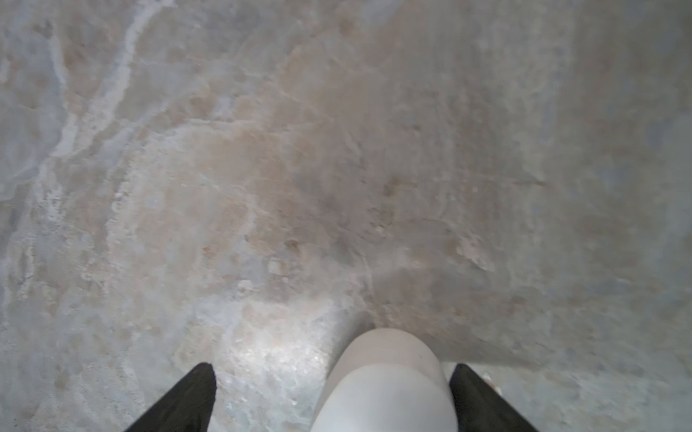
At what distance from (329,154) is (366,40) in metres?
0.036

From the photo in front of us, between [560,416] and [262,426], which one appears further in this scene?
[262,426]

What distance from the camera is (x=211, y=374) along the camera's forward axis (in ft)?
0.286

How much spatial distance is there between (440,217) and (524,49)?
52mm

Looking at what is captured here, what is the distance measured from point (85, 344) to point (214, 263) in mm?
96

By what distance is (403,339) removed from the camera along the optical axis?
98mm

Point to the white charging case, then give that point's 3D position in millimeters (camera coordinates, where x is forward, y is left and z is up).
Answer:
[385,392], at (77, -11, -47)

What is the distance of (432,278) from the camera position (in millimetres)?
101

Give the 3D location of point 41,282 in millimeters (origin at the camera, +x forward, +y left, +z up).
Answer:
(129, 160, -32)

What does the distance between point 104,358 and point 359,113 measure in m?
0.172

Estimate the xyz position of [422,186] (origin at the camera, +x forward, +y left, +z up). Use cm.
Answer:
(9.6, -2.6, 0.9)

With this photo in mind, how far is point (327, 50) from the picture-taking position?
9.3 cm

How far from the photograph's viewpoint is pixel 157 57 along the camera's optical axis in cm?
10.1

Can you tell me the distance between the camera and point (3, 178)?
0.121 meters

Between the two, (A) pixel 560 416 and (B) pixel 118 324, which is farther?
(B) pixel 118 324

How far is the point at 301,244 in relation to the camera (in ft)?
0.347

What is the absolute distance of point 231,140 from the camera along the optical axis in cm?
10.3
